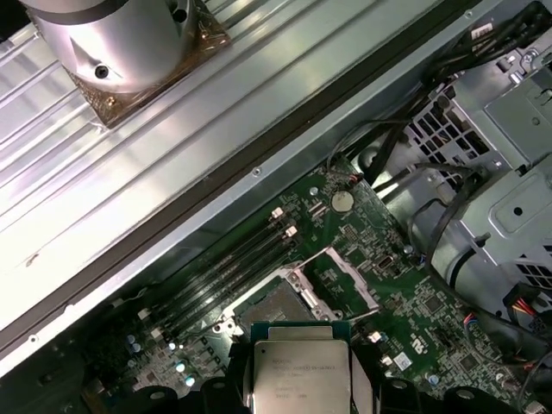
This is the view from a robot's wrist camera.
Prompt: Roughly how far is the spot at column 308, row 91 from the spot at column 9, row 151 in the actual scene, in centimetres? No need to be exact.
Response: 32 centimeters

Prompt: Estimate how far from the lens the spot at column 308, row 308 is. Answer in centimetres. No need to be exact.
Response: 31 centimeters

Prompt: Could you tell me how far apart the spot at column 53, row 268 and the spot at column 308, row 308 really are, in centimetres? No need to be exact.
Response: 26 centimeters

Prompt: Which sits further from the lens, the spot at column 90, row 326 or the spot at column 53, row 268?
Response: the spot at column 53, row 268

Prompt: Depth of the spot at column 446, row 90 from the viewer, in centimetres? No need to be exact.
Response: 25 centimeters

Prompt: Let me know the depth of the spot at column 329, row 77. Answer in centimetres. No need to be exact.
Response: 35 centimeters

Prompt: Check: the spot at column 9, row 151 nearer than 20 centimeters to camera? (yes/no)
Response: no

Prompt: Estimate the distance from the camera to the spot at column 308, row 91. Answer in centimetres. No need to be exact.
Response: 35 centimeters

